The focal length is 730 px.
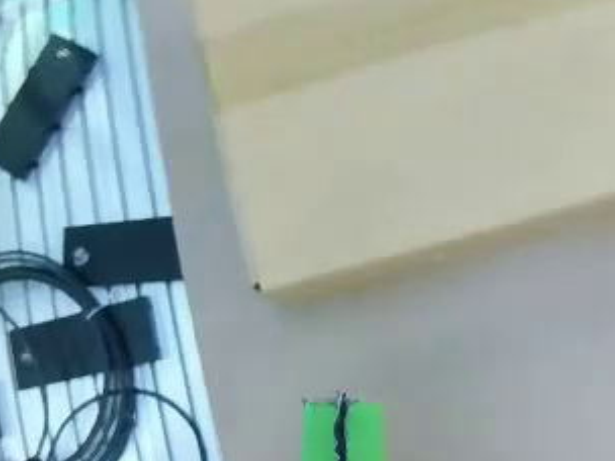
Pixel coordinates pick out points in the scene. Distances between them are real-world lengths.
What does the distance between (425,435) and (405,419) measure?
17 millimetres

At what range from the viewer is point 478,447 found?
0.45 m

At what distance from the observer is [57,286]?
2.138 ft

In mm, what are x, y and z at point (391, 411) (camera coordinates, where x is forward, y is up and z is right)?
(465, -117, 54)

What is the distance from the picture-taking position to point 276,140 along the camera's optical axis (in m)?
0.40

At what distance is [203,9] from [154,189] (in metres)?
0.29

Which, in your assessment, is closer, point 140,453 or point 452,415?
point 452,415

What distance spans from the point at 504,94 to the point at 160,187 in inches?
15.28

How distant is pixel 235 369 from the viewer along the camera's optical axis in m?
0.49

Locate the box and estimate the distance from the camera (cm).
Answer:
(514, 43), 38.6 cm

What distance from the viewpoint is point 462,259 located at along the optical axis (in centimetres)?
47.1

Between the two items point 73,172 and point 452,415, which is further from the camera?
point 73,172

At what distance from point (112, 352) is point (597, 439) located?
41.7 centimetres

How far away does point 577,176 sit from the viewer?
368mm

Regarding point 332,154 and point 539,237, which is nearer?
point 332,154

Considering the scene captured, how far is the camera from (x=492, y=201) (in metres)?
0.38

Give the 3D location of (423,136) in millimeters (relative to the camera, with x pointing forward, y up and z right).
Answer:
(388, 50, 62)

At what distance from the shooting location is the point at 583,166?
14.53 inches
